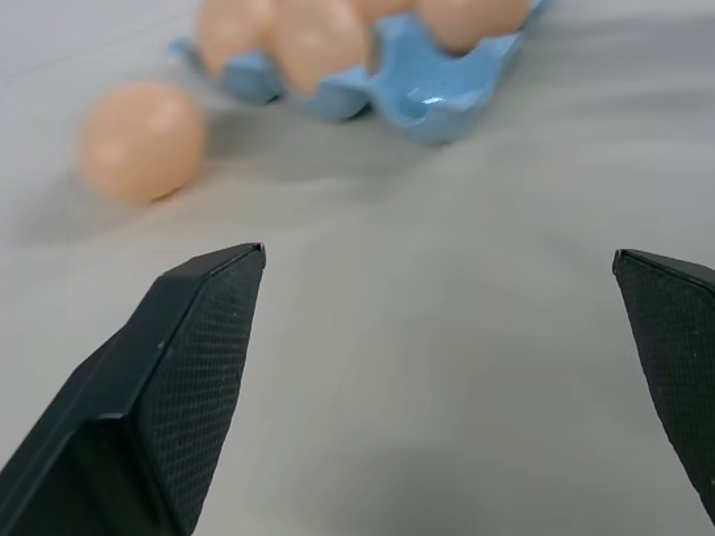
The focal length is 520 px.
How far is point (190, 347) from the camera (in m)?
0.068
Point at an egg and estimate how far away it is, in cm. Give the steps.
Location: (144, 140)
Endpoints: (142, 82), (142, 203)
Size in the image = 203 - 82 = 121 px
Physical size ≈ 4.4 cm
Distance = focal length × physical size / size in the image = 520 × 4.4 / 121 = 18.9 cm
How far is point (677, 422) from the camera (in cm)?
7.9
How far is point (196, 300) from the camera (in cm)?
7.1
